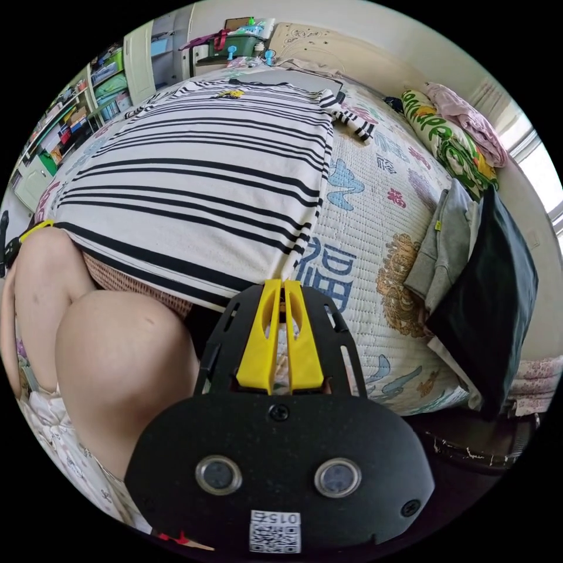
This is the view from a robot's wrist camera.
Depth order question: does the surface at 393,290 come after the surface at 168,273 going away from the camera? yes
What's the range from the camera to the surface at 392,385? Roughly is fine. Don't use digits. ten inches
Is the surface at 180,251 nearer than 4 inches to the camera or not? no
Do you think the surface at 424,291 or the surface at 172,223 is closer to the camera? the surface at 172,223
